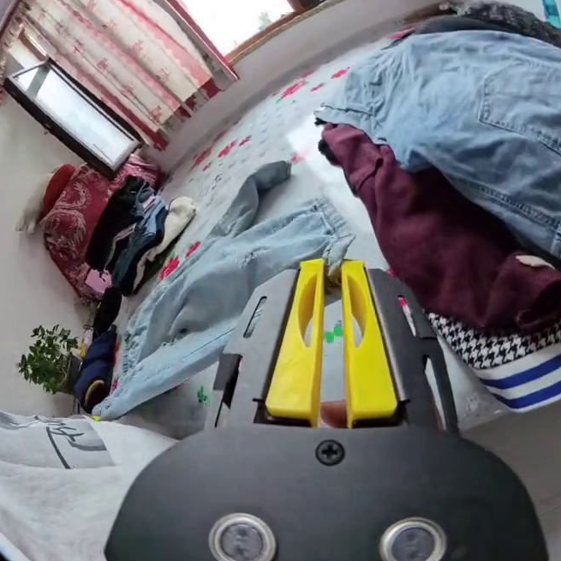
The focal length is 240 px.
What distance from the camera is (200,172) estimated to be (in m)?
1.426

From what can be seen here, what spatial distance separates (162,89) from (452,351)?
234.0cm

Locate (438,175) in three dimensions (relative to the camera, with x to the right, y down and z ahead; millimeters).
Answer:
(246, -167, 305)

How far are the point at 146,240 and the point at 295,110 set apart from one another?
37.50 inches

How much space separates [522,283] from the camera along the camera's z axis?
16.7 centimetres

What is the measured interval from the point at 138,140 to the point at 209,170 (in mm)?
1222

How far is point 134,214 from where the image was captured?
0.920 meters

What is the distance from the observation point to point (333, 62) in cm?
117.5

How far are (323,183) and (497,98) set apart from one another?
1.505ft

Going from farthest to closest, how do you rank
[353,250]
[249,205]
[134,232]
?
[134,232] → [249,205] → [353,250]

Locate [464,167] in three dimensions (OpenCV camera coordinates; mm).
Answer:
(233, -145, 229)

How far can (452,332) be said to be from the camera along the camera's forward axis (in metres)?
0.248

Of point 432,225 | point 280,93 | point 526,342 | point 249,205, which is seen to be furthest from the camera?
point 280,93

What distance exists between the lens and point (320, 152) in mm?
669

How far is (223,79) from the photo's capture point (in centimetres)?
143.0

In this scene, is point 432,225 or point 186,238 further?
point 186,238

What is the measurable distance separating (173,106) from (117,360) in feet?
6.119

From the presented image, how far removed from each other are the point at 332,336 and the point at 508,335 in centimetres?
24.6

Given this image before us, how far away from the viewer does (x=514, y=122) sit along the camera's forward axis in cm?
15.8

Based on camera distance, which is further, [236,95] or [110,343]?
[236,95]

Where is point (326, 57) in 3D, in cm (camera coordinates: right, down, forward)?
(27.0, -160.3, 126.2)

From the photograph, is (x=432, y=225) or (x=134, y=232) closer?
(x=432, y=225)

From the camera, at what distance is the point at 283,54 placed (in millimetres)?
1270
